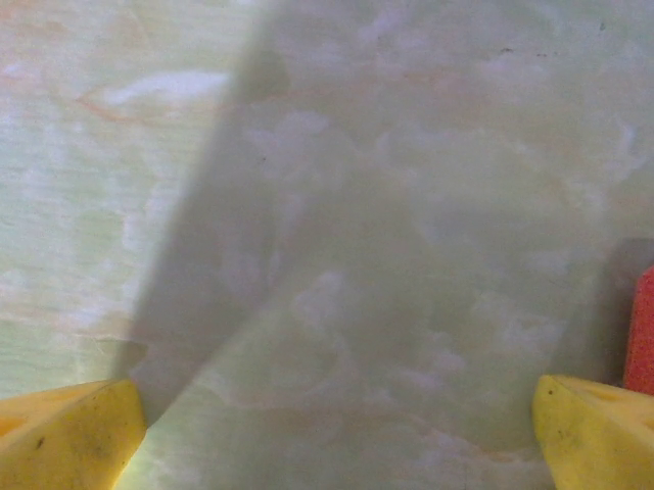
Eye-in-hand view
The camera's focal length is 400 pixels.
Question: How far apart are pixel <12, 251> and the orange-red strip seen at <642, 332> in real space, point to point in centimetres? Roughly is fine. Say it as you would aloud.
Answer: Fourteen centimetres.

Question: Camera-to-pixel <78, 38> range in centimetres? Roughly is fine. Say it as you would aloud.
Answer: Ten centimetres.

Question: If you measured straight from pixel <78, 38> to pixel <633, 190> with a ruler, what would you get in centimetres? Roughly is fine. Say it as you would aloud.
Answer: Fourteen centimetres.

